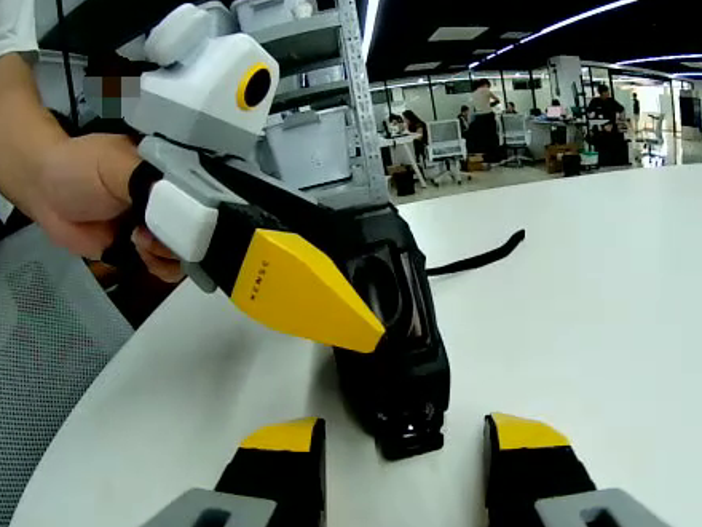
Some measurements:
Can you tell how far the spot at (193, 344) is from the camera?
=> 25 cm
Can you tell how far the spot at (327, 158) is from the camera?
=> 111 cm
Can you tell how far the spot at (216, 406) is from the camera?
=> 17 cm
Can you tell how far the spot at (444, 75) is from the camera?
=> 502 cm
